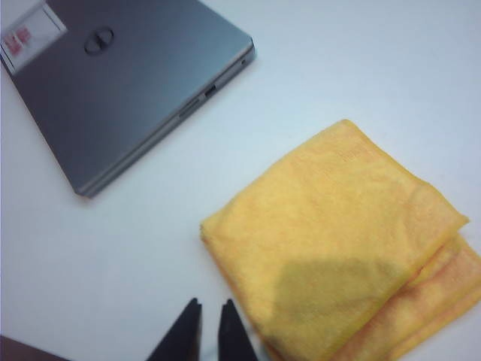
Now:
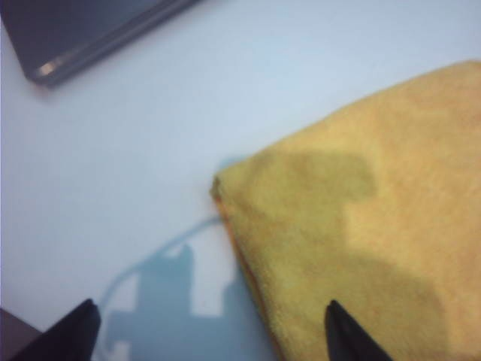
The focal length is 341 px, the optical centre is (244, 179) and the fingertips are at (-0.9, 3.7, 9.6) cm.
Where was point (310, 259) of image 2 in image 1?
[266, 262]
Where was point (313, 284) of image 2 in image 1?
[271, 277]
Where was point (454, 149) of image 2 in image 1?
[342, 173]
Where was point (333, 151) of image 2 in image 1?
[270, 191]
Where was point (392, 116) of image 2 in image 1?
[301, 163]
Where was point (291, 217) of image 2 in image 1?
[250, 237]
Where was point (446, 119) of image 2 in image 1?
[332, 157]
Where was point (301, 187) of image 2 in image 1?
[254, 217]
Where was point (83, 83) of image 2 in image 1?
[112, 190]
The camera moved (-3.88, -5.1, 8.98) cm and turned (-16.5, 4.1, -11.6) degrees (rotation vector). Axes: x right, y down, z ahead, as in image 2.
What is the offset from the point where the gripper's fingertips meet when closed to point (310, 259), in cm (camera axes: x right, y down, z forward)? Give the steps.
In image 1: (266, 262)
Lens distortion: small
Corrected for the turn = (266, 262) rotated by (16.5, -4.1, 11.6) degrees = (234, 163)
Disparity in y = 163 − 259 = -96 px
Pixels from centre = 163 − 179 = -16 px
Depth = (focal length × move down − pixels from centre × move ahead) ÷ disparity = (341 × (-5.1) − (-16) × 8.98) ÷ (-96) = (-1739.1 − (-143.68)) ÷ (-96) = -1595.42 ÷ (-96) = 16.6 cm
Right of the camera = (x − centre x) × depth ÷ focal length = (310 − 244) × 16.6 ÷ 341 = 3.2 cm
Down from the camera = (y − centre y) × depth ÷ focal length = (259 − 179) × 16.6 ÷ 341 = 3.9 cm
Offset = (right, down, depth) − fingertips = (3.2, 3.9, 16.6) − (-0.9, 3.7, 9.6) = (4.1, 0.2, 7.0) cm
Would the fingertips close on that exact spot? no
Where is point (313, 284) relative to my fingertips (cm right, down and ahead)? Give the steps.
In image 1: (271, 277)
Lens distortion: small
Corrected for the turn = (271, 277) rotated by (16.5, -4.1, 11.6) degrees = (236, 178)
Disparity in y = 178 − 284 = -106 px
Pixels from centre = 178 − 179 = -1 px
Depth = (focal length × move down − pixels from centre × move ahead) ÷ disparity = (341 × (-5.1) − (-1) × 8.98) ÷ (-106) = (-1739.1 − (-8.98)) ÷ (-106) = -1730.12 ÷ (-106) = 16.3 cm
Right of the camera = (x − centre x) × depth ÷ focal length = (313 − 244) × 16.3 ÷ 341 = 3.3 cm
Down from the camera = (y − centre y) × depth ÷ focal length = (284 − 179) × 16.3 ÷ 341 = 5.0 cm
Offset = (right, down, depth) − fingertips = (3.3, 5.0, 16.3) − (-0.9, 3.7, 9.6) = (4.2, 1.3, 6.7) cm
Would the fingertips close on that exact spot? no
